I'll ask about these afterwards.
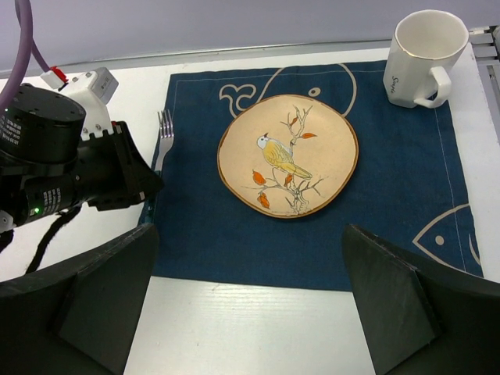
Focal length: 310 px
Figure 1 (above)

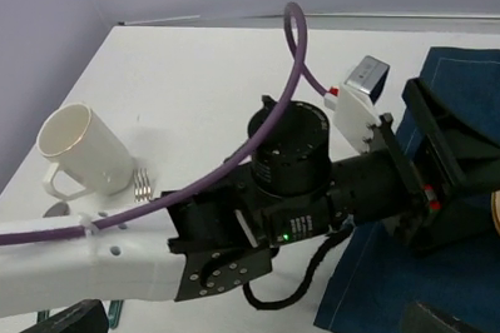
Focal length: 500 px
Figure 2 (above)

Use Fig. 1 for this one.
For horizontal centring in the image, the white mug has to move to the left.
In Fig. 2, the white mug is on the left.
